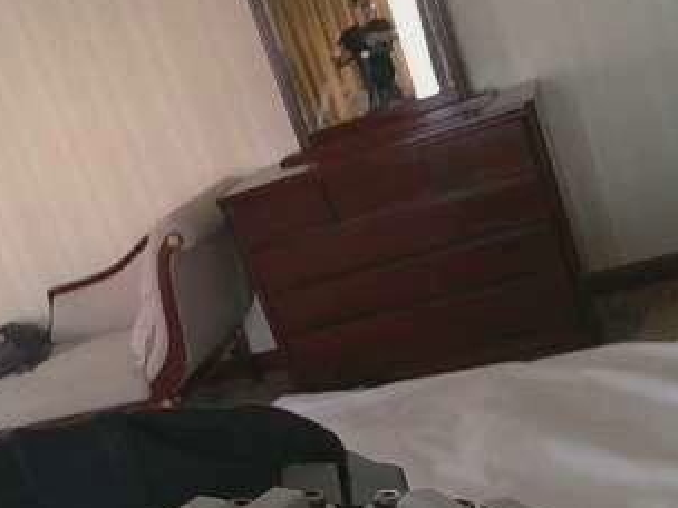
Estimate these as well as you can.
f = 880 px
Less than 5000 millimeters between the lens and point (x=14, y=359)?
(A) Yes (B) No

A

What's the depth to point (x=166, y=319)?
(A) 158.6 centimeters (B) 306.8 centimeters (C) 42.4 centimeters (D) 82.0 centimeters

B

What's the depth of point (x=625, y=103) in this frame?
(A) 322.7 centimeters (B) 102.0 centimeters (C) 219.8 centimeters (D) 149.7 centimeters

A

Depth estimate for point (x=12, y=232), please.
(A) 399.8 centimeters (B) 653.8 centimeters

A

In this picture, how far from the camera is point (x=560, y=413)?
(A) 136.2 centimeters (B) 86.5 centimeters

A

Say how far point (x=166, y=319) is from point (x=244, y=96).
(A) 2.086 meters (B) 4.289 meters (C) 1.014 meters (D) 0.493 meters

C

